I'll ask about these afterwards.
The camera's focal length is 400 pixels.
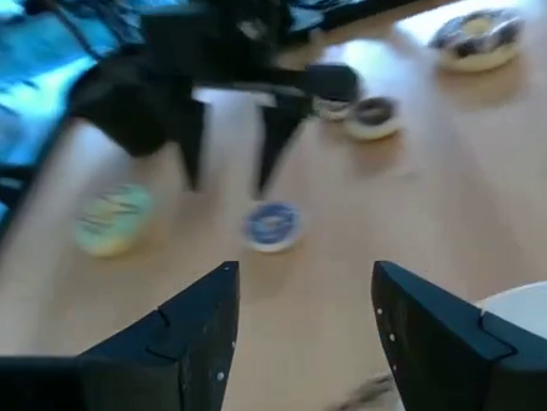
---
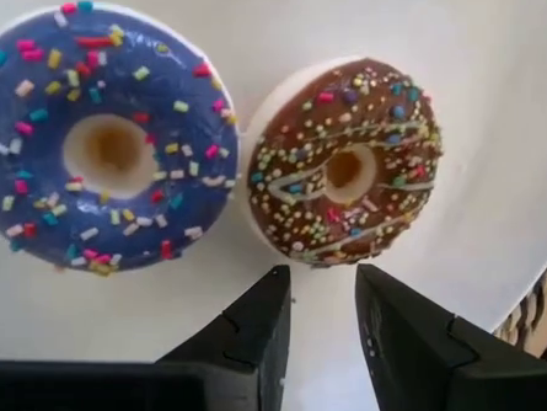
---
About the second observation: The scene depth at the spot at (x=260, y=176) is 4 inches.
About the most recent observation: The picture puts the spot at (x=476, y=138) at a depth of 5 inches.
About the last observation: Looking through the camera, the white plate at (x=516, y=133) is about 5 inches away.
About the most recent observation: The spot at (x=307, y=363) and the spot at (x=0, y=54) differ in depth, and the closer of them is the spot at (x=0, y=54).
